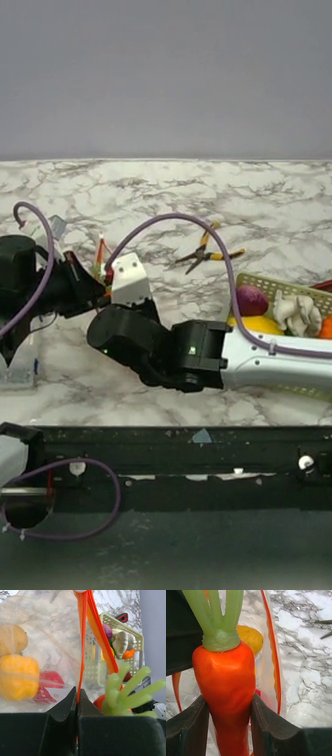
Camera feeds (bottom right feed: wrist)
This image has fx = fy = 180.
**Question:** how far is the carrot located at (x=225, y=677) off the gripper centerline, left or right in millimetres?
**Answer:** Left by 1mm

